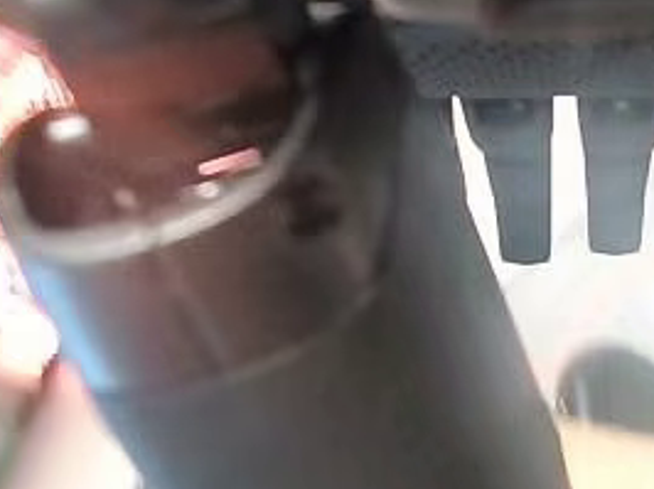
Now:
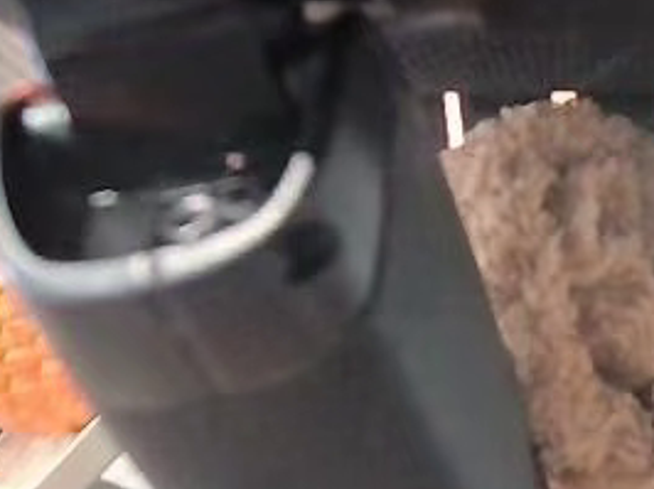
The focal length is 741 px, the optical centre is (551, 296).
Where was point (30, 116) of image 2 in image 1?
on the gripper
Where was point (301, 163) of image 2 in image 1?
moved
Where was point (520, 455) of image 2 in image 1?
on the gripper
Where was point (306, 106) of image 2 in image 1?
on the gripper
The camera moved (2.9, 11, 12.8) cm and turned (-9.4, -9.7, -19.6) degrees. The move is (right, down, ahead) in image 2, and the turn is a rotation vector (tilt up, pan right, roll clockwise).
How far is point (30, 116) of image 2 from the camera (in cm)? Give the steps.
Same point in image 1: it moves with the camera, so can't triangulate
Estimated depth: about 5.5 cm
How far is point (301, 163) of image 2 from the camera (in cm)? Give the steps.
Same point in image 1: it moved, so can't triangulate
Estimated depth: about 5.4 cm
